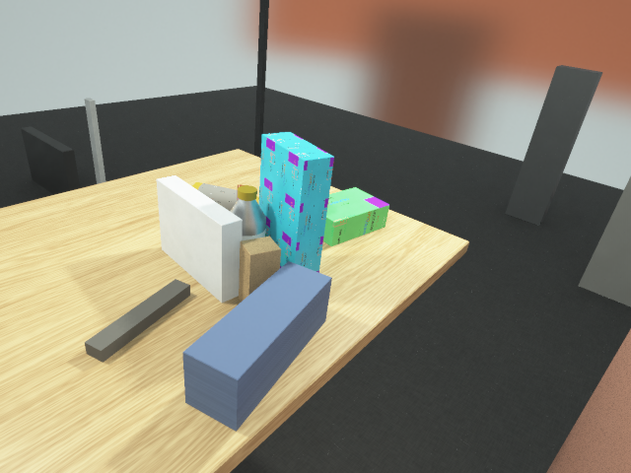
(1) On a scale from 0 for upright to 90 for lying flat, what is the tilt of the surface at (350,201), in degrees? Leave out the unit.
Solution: 90
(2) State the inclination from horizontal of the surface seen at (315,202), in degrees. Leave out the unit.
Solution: 90
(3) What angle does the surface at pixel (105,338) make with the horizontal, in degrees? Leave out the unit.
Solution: 0
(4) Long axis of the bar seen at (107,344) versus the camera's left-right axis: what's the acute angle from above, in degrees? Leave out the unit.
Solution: 64
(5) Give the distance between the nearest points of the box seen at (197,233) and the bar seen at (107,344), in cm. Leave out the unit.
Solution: 2.8
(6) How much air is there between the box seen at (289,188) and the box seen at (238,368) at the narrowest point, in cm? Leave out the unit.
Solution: 1.4
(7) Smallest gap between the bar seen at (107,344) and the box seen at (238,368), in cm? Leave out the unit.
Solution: 13.0
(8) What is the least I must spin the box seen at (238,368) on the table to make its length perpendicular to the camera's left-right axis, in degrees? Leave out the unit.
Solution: 24
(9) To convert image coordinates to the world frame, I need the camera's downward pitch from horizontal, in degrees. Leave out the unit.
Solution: 29
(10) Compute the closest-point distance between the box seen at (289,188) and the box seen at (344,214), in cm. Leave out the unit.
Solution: 10.9
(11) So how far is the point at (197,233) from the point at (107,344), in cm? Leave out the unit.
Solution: 20.4
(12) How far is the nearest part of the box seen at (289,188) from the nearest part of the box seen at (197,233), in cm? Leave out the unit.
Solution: 6.7
